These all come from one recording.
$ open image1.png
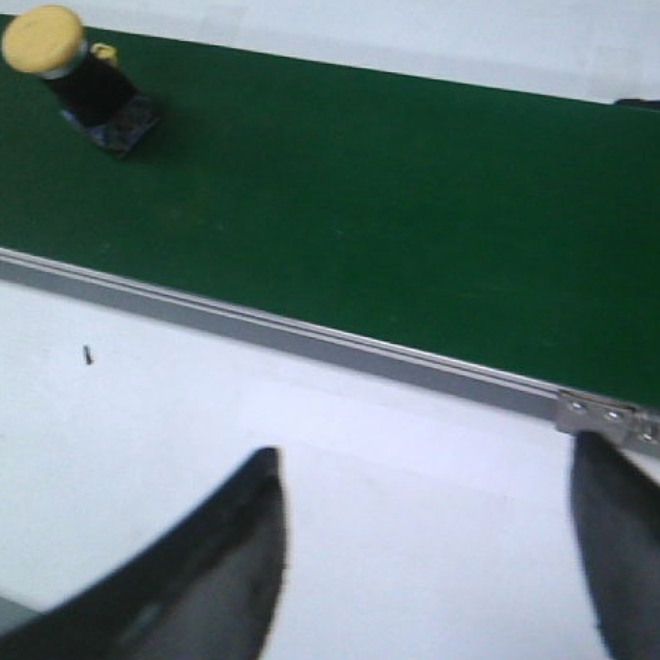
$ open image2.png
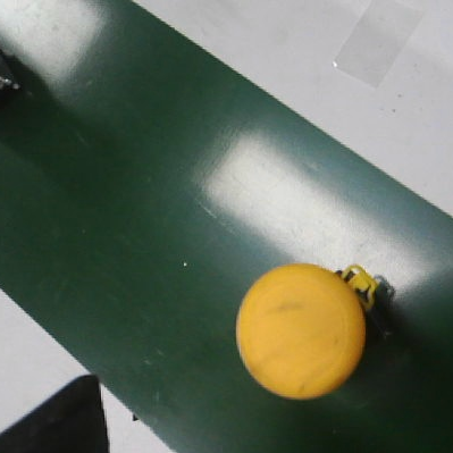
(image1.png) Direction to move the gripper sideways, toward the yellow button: left.
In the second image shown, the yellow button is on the right.
